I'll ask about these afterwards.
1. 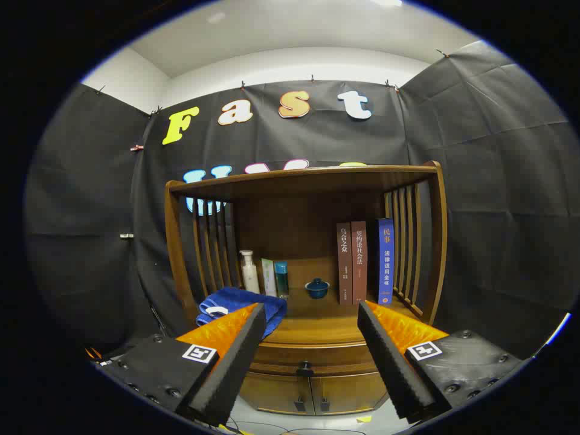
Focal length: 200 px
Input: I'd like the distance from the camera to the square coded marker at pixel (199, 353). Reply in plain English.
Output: It's roughly 59 millimetres from the lens.
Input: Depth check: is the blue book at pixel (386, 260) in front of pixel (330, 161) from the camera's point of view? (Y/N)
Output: Y
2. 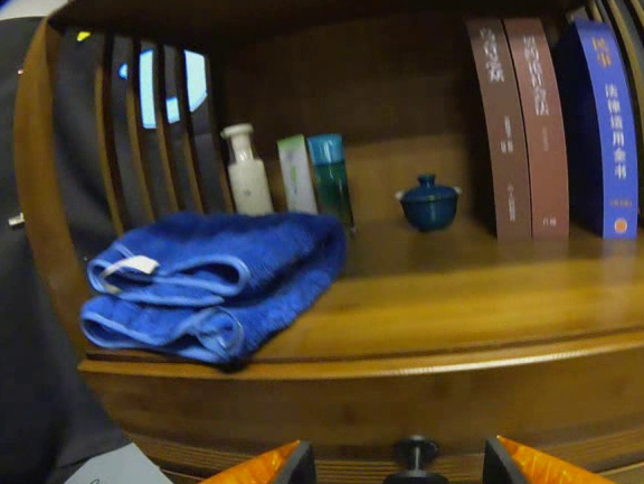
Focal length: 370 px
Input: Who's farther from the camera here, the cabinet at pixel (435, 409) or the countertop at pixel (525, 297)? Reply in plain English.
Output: The countertop is further away.
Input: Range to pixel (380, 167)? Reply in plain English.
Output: Approximately 510 millimetres.
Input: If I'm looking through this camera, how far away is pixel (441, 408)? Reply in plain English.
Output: It's 164 millimetres away.
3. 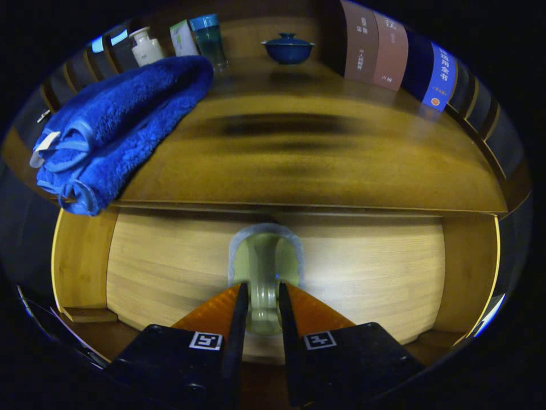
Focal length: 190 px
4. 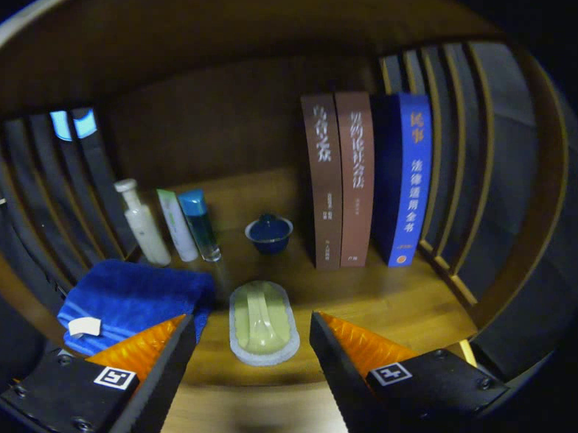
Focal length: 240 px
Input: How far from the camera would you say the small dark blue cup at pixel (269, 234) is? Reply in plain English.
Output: The small dark blue cup at pixel (269, 234) sits about 372 millimetres away.
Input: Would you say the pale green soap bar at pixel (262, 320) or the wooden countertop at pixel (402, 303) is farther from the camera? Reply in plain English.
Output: the wooden countertop
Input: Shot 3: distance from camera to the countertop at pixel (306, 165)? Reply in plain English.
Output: Close to 96 millimetres.
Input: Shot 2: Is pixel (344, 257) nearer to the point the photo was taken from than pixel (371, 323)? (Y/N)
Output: N
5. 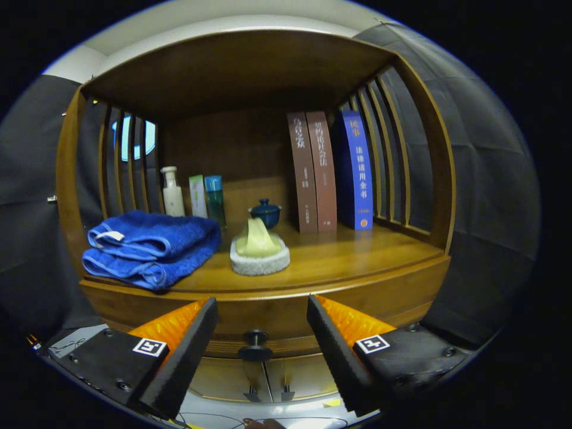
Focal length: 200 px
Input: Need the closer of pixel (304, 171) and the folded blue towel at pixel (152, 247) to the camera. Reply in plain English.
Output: The folded blue towel at pixel (152, 247) is closer to the camera.
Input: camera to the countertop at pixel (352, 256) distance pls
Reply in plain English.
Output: Somewhere near 243 millimetres.
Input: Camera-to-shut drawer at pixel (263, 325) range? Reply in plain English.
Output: Roughly 172 millimetres from the viewpoint.
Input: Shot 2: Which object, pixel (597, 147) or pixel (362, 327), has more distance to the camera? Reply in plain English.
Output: Pixel (597, 147) is farther.
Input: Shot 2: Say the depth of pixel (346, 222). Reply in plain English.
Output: Depth: 432 millimetres.
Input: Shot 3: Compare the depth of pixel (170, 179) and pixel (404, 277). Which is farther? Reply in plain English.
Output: Pixel (404, 277), by depth.
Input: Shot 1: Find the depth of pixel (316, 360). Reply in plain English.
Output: 299 millimetres from the camera.
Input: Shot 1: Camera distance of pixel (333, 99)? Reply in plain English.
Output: Roughly 1041 millimetres from the viewpoint.
